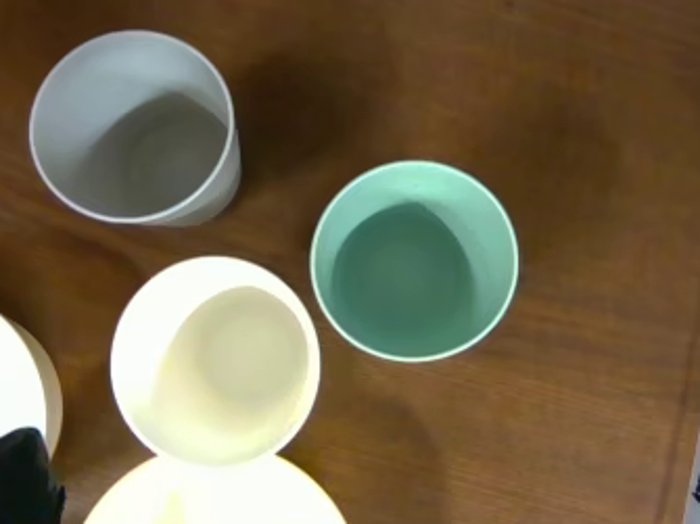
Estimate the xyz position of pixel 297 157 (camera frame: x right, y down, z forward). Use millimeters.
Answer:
(-26, -54, 346)

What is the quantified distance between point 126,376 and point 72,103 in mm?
114

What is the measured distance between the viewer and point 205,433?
0.936ft

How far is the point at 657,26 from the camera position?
34.9 centimetres

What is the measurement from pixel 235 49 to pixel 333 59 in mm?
52

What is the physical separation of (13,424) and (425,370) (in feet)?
0.65

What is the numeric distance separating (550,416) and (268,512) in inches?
5.59

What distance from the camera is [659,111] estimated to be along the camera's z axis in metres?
0.34

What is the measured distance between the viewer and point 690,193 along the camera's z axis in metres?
0.34

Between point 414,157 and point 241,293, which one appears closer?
point 241,293

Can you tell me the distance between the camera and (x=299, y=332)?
0.33 m

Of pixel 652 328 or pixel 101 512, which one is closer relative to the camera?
pixel 101 512

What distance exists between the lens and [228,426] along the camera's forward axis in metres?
0.30

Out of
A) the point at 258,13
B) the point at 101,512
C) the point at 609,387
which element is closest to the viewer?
the point at 101,512

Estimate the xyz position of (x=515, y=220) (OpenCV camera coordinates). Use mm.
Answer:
(84, -21, 340)

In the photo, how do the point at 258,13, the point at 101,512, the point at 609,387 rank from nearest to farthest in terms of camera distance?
the point at 101,512 < the point at 609,387 < the point at 258,13

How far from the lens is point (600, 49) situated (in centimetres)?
34.8

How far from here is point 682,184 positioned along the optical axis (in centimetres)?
34.0

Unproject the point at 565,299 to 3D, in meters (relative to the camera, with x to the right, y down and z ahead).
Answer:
(0.108, 0.019, 0.335)

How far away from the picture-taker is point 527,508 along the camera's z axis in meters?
0.33

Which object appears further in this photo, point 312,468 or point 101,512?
point 312,468

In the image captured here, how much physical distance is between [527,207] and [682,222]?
0.263ft

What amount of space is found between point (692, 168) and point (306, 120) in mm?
202
